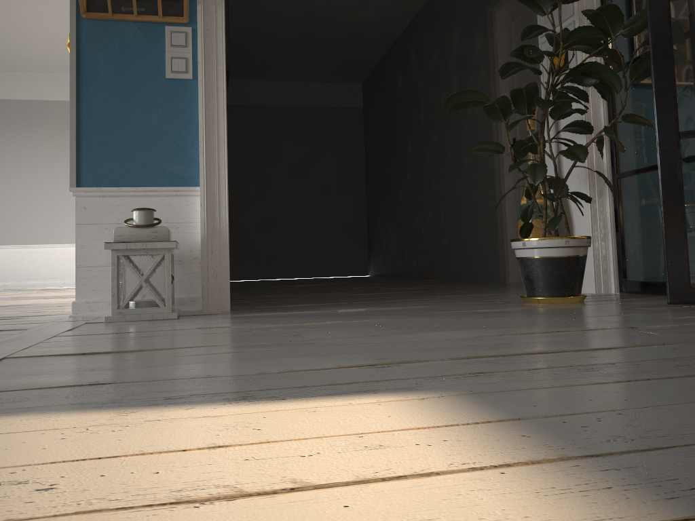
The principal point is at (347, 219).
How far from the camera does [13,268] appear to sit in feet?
26.8

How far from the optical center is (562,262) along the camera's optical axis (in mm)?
2642

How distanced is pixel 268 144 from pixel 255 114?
489 millimetres

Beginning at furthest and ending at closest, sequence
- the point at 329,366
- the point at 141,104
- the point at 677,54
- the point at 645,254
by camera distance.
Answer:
the point at 645,254
the point at 141,104
the point at 677,54
the point at 329,366

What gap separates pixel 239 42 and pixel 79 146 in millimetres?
5060

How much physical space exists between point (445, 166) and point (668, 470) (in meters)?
5.54

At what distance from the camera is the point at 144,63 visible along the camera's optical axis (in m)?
2.88

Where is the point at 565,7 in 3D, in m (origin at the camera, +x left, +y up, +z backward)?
(-1.26, 1.23, -3.48)

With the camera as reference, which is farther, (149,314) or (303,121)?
(303,121)

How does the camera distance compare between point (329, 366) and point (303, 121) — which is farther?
point (303, 121)

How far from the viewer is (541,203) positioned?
11.1ft

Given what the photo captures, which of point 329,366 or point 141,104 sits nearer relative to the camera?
point 329,366

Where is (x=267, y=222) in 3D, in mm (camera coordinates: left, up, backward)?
(1187, -50, -8937)

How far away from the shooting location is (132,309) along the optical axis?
2.47m

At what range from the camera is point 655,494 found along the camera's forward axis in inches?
20.7

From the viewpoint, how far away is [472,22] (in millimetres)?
5333

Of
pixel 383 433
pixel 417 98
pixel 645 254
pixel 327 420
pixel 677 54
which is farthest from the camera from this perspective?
pixel 417 98

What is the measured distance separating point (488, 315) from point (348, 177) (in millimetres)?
7122

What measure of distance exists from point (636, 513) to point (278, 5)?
258 inches

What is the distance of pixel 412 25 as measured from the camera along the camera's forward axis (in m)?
6.96

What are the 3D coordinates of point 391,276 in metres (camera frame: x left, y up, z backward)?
(-0.59, -0.75, -7.95)

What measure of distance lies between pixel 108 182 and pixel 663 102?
94.9 inches

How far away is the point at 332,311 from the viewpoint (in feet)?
8.68
